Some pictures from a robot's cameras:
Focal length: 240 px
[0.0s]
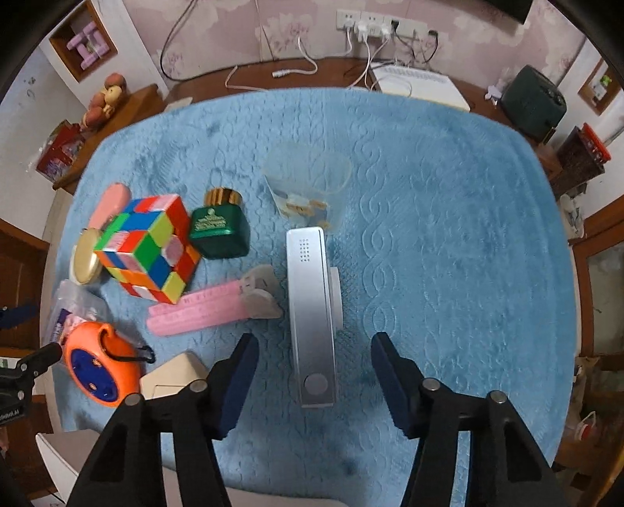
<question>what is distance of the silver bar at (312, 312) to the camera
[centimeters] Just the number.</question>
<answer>10.7</answer>
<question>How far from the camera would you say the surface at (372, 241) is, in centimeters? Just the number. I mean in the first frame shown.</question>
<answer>16.9</answer>
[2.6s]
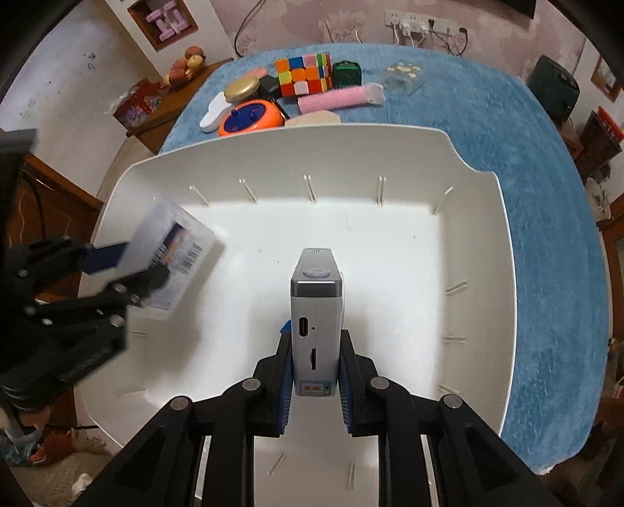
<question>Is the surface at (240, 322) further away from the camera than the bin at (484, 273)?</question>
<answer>Yes</answer>
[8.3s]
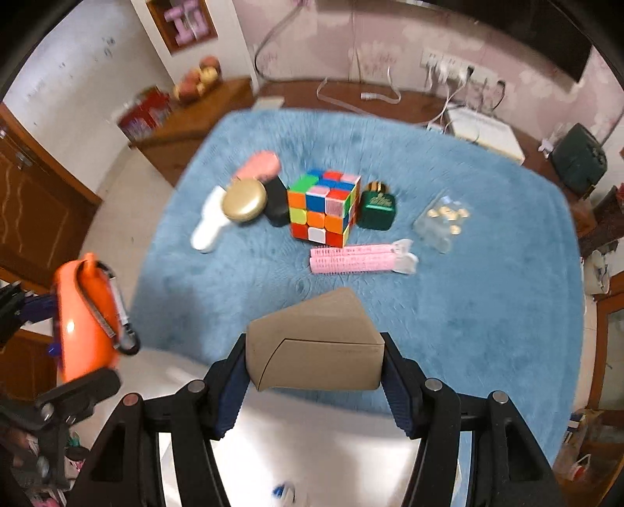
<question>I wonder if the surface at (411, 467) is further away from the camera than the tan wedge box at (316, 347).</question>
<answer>Yes</answer>
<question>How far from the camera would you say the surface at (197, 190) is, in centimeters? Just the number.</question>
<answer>30.3</answer>
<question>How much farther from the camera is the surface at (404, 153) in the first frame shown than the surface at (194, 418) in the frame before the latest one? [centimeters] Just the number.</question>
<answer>12.2</answer>
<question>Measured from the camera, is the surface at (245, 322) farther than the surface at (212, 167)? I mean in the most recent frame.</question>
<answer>No</answer>
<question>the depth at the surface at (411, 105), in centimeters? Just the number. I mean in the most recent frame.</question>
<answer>72.3</answer>
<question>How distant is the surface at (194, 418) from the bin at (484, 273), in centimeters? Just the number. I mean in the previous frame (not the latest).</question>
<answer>15.8</answer>
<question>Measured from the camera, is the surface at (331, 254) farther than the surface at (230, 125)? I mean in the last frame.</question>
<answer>No</answer>
